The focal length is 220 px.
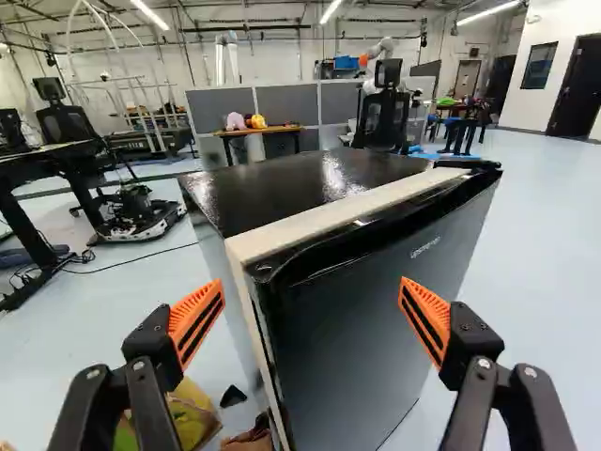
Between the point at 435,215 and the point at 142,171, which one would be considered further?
the point at 142,171

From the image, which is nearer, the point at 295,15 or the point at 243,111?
the point at 243,111

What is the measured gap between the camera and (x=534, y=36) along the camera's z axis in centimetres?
498.2

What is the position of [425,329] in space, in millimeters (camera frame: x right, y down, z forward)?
(72, 59, 140)

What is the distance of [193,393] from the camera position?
677 mm

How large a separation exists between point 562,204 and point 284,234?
3005 millimetres

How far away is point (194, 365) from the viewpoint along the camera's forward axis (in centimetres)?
91.4

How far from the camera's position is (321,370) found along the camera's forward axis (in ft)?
0.839

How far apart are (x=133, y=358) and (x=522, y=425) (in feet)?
0.573

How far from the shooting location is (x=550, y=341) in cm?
89.8

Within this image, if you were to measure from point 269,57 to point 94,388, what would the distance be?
7.556m

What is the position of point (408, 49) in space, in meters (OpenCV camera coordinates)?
(2.942, -5.615, 6.628)

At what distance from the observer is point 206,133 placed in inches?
104.17

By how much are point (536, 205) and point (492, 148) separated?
2978 mm

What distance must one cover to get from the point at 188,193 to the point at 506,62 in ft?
30.618

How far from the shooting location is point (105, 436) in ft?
0.298

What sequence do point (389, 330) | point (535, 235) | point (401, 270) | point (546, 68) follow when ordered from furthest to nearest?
point (546, 68), point (535, 235), point (389, 330), point (401, 270)

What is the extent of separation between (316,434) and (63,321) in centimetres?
155.1

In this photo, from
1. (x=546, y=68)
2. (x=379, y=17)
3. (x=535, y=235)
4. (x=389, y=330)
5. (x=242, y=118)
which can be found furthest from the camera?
(x=379, y=17)

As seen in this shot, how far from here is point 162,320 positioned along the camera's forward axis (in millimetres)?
126

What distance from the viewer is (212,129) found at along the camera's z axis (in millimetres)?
2654

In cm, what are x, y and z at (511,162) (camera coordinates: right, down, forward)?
(305.1, -111.9, 334.4)
